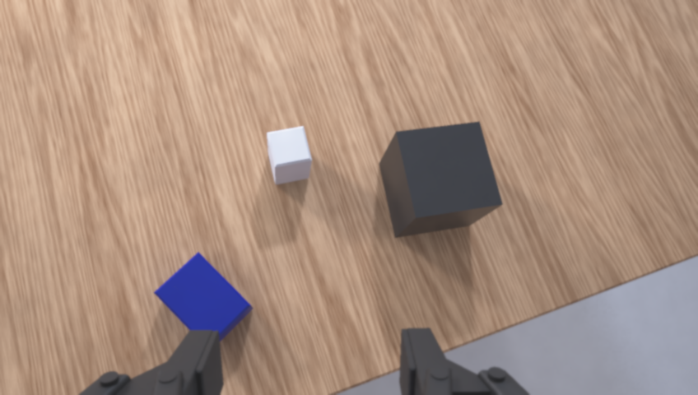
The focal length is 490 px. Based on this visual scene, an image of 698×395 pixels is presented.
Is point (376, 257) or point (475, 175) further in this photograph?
point (376, 257)

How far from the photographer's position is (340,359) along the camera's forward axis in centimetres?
33.0

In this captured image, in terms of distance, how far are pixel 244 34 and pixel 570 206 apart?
29.0 cm

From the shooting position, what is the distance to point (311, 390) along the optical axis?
32.2cm

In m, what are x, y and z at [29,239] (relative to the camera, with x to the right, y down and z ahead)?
(-0.211, 0.028, 0.326)

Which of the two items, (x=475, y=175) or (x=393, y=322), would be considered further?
(x=393, y=322)

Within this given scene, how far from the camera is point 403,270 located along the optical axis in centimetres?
35.3

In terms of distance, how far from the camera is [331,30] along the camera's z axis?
15.87 inches

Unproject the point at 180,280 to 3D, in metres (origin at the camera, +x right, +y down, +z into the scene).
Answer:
(-0.104, 0.051, 0.303)

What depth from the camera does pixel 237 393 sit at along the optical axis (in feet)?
1.03

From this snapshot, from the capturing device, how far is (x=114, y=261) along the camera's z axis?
1.078 feet

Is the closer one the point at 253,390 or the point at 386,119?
the point at 253,390

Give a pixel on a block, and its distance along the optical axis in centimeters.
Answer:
(289, 155), 32.5 centimeters

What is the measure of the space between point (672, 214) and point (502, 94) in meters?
0.17

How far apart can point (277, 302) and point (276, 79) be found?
6.71 inches

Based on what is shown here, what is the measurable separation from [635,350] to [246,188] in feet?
4.39

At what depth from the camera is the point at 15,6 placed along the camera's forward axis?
0.37 metres

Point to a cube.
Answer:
[438,178]

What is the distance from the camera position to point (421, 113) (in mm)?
392
